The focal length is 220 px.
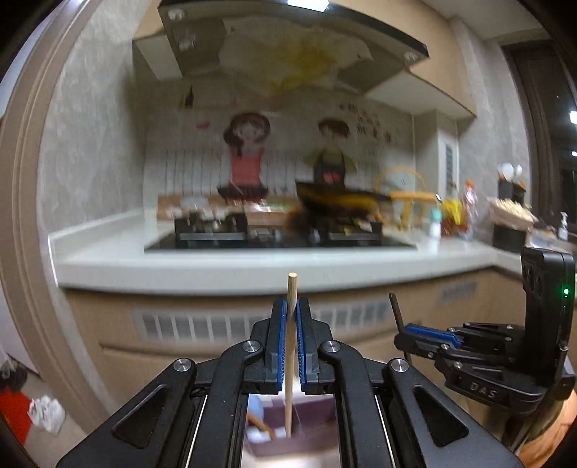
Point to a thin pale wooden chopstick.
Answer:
(291, 345)

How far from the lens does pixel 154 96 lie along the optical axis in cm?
69.2

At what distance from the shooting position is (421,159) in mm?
1012

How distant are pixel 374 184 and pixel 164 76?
1.138 meters

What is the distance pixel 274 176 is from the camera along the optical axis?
91.7 cm

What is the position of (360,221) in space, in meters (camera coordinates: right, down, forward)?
(0.231, -0.071, 0.699)

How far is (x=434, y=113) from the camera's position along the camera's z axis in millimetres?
844

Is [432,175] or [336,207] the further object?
[432,175]

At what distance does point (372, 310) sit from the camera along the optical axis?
1.587ft

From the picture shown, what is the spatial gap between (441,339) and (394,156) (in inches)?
44.23

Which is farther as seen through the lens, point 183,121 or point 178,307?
point 183,121

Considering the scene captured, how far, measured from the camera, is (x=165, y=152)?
0.778 m

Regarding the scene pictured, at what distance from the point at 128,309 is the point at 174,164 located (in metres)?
0.668

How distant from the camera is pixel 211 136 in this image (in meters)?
0.813

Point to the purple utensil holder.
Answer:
(288, 432)

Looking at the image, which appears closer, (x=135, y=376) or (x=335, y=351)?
(x=335, y=351)

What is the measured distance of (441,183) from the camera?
3.000 feet

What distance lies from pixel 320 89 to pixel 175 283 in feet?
3.328

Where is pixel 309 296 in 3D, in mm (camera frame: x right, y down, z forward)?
(40, 106, 432)
